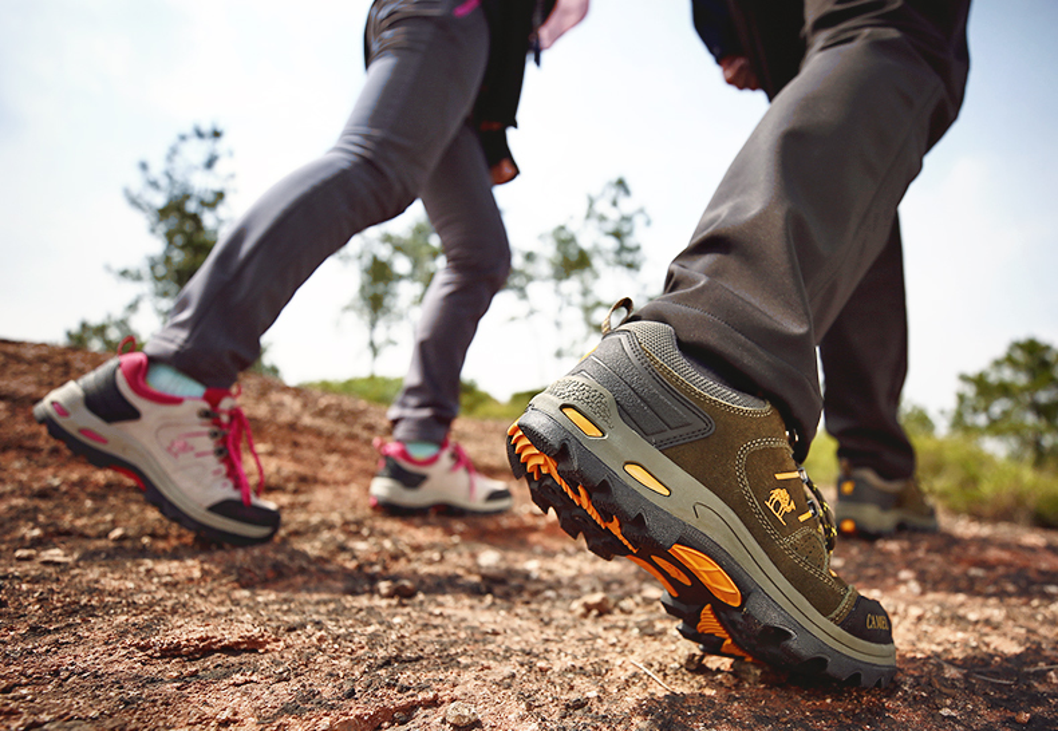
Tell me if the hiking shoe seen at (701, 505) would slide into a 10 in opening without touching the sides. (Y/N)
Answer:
Y
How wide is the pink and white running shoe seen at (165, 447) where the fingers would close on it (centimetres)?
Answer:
11.3 cm
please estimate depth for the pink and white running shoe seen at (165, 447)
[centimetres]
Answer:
63.9 cm
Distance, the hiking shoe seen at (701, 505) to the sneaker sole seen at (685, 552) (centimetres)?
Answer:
3.1 cm
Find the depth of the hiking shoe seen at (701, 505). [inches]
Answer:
16.9 in
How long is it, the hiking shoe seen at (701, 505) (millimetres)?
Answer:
279 mm
